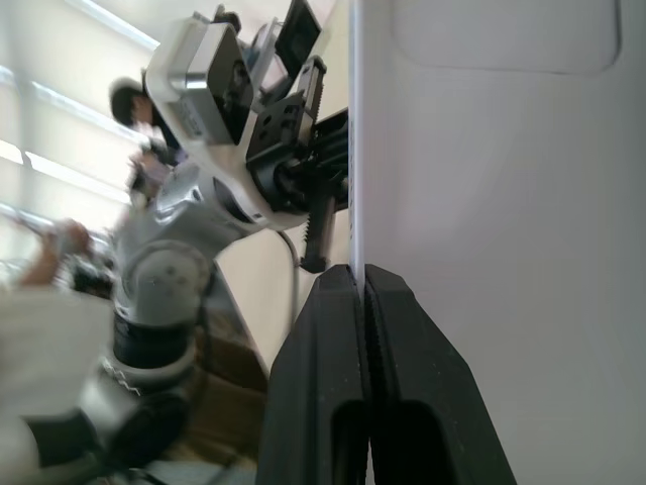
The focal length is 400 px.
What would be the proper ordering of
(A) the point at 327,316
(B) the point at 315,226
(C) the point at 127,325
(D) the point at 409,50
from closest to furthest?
(A) the point at 327,316 < (D) the point at 409,50 < (B) the point at 315,226 < (C) the point at 127,325

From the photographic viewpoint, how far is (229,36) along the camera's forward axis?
17.0cm

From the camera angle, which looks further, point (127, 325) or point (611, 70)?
point (127, 325)

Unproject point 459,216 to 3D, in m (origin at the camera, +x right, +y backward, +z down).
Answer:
(0.043, -0.122, -0.008)

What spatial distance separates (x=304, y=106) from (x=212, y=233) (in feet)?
0.342

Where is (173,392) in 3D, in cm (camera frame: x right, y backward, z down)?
(-10.7, -29.2, 11.1)

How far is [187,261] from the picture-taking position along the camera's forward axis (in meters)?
0.254

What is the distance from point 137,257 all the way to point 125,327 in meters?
0.055

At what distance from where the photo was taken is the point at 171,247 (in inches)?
9.72

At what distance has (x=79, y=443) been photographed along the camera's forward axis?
0.273 metres

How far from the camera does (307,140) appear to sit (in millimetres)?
190

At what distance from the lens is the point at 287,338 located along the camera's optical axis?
0.228ft

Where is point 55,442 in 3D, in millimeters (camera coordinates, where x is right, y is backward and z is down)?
(-179, -269, 136)

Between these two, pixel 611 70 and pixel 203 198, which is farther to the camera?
pixel 203 198

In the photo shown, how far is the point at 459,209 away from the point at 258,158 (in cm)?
10.2

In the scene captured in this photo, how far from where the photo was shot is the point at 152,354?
0.274 meters

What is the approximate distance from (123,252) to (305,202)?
125 millimetres

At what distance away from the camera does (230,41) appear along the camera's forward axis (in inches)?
6.71

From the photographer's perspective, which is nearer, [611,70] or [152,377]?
[611,70]

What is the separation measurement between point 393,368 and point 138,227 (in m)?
0.226

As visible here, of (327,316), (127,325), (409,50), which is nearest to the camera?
(327,316)

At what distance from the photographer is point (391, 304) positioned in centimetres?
7.3

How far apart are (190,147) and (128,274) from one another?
0.351 ft
